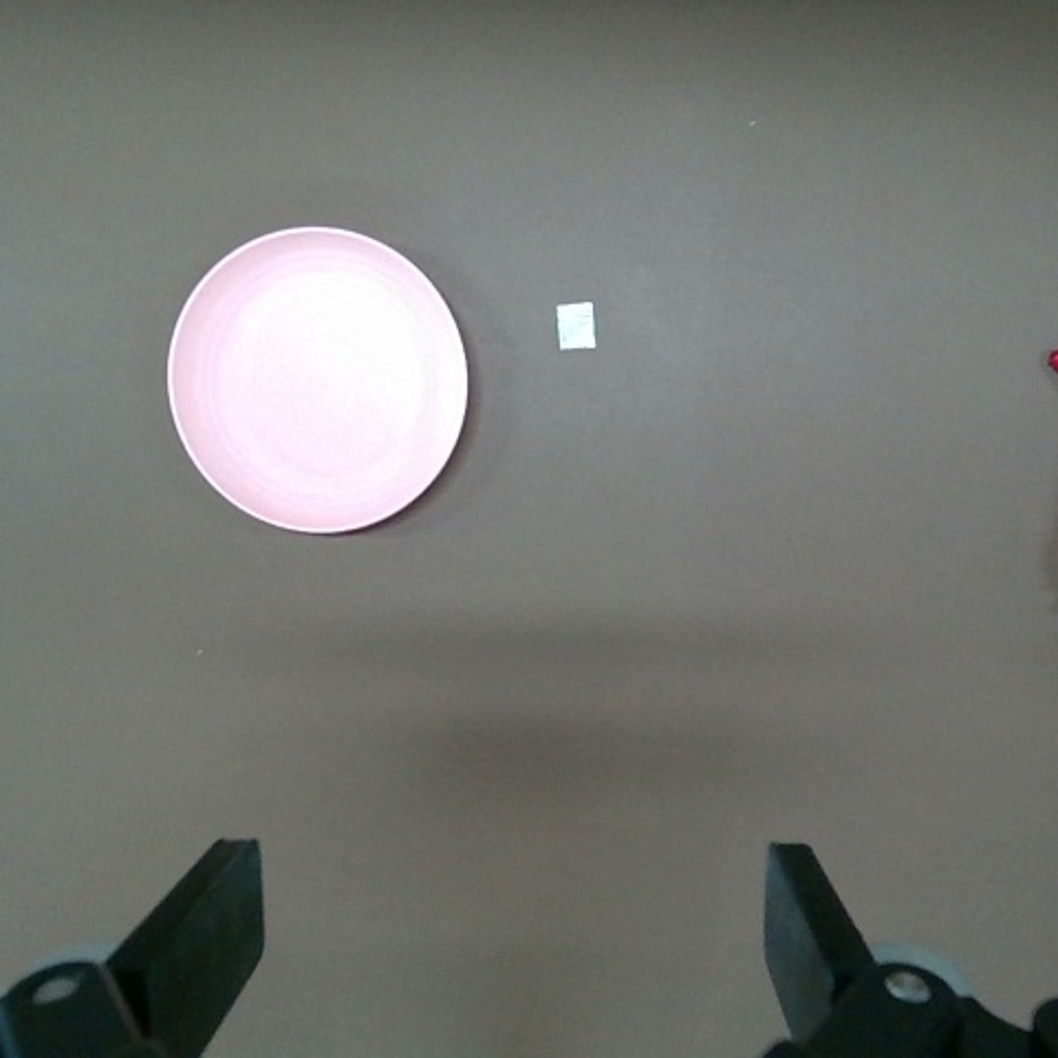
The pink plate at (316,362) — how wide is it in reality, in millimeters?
That'd be about 199 millimetres.
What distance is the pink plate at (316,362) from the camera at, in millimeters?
Approximately 574 millimetres.
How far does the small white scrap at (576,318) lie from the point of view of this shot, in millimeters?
Maybe 572 millimetres.
